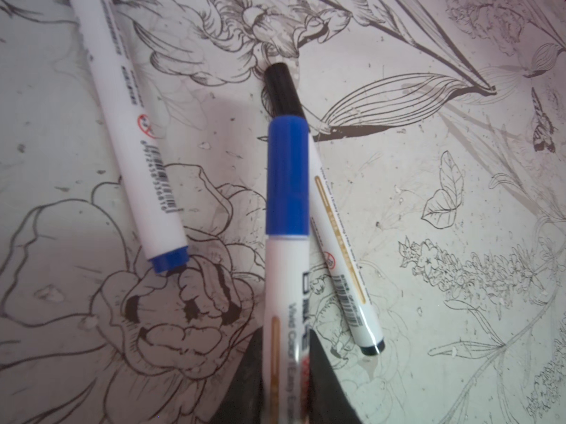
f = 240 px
how much farther the black-capped pen at x=341, y=257 is than the blue end plug at x=171, y=260 - 3cm.
deeper object, the spot at x=520, y=207 vs the spot at x=165, y=212 - The spot at x=520, y=207.
the blue-capped pen at x=288, y=279 distance from lens - 7cm.
sensor-to-spot at x=21, y=146 distance - 8cm.
farther object (the spot at x=13, y=127 | the spot at x=370, y=384) - The spot at x=370, y=384.
less depth (the spot at x=154, y=396 vs the spot at x=195, y=102) - The spot at x=154, y=396.
